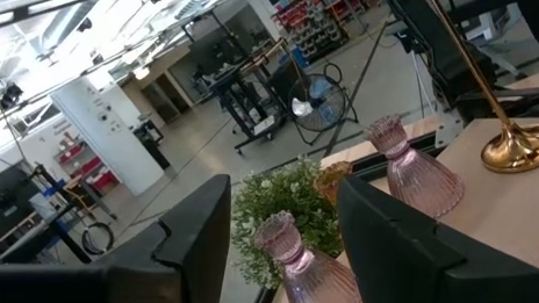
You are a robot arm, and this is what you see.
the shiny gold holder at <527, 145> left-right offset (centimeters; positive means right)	+23
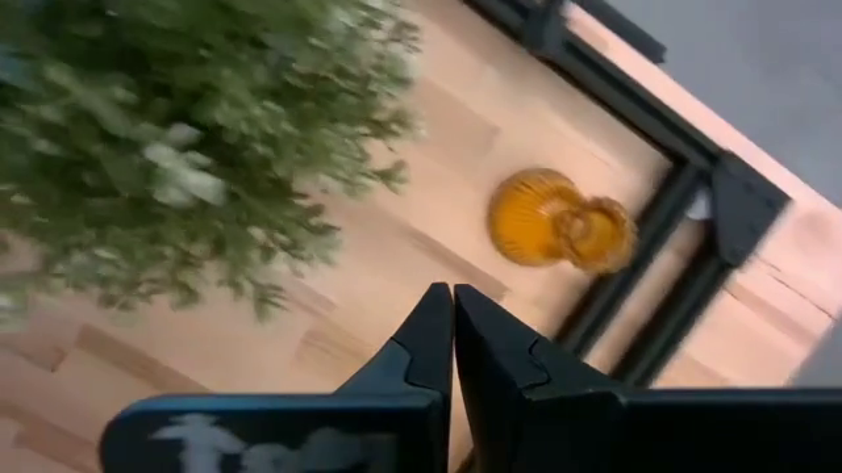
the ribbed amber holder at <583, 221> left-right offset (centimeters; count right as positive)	+8
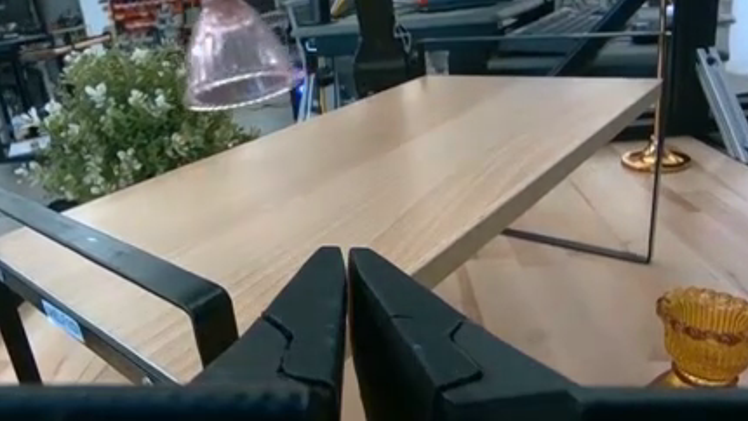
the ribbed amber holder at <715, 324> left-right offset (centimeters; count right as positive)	+17
